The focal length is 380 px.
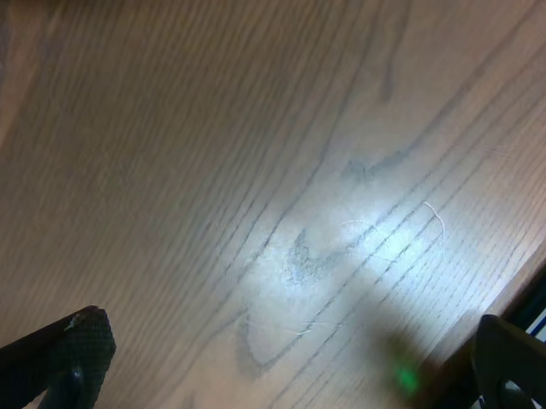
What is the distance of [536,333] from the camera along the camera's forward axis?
0.994 feet

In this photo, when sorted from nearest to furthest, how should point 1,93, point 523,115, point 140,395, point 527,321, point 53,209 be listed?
point 1,93
point 53,209
point 523,115
point 140,395
point 527,321

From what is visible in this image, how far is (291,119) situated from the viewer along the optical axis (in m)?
0.228

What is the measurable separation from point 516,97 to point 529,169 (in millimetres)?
56

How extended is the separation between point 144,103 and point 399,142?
0.158 m

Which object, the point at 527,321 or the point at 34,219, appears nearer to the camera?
the point at 34,219

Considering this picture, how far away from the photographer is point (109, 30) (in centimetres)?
19.9

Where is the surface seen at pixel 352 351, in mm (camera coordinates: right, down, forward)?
(64, 116, 297)

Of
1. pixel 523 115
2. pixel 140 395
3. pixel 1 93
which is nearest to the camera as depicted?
pixel 1 93

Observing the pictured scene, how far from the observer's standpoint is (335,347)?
292 millimetres

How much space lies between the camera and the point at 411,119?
239mm

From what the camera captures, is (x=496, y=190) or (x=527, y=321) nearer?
(x=496, y=190)

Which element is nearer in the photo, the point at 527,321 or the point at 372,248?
the point at 372,248

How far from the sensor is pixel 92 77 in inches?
8.07

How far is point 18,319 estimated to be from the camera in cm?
24.5

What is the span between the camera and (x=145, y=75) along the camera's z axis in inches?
8.20

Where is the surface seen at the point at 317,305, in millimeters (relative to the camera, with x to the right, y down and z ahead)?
(33, 74, 276)

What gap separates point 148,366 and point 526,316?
302 mm

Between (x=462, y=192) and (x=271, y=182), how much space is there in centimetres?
13.8

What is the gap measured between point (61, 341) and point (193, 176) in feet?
0.522

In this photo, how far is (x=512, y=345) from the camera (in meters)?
0.076

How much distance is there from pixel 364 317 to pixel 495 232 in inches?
4.66

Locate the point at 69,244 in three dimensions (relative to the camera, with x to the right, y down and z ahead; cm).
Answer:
(-12.3, 2.4, 23.4)
